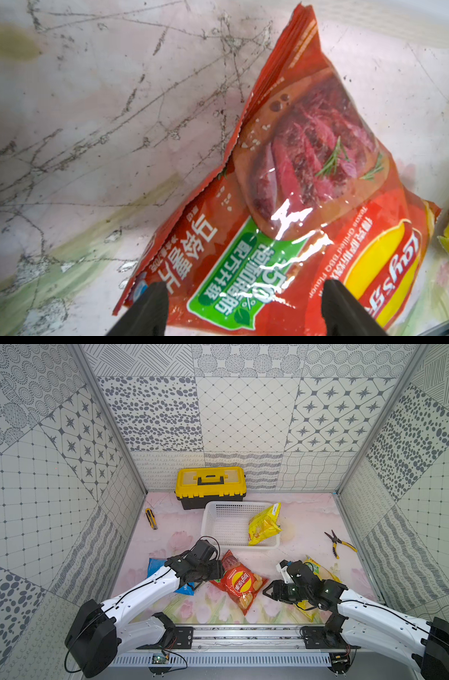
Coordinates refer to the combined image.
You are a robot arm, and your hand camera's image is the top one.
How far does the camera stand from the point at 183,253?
0.409 feet

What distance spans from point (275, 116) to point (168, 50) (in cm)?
8.2

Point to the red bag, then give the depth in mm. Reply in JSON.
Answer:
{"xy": [298, 190], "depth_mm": 118}

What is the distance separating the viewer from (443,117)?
244 mm

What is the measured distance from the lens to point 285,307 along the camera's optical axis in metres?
0.124

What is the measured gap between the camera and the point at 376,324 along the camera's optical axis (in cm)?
6.8

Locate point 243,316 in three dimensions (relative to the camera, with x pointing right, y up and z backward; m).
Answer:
(0.010, -0.068, -0.123)

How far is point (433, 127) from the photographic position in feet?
0.789

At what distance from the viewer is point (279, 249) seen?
0.119 m

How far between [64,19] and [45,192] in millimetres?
89

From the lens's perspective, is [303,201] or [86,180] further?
[86,180]

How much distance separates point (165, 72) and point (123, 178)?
6.6cm

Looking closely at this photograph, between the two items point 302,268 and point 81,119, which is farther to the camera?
point 81,119

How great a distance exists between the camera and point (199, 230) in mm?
124

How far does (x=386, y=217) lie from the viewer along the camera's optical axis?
134 mm

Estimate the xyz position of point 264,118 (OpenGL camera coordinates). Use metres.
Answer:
(0.020, 0.023, -0.121)

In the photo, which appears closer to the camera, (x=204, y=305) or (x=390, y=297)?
(x=204, y=305)

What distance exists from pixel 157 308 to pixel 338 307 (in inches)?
2.41
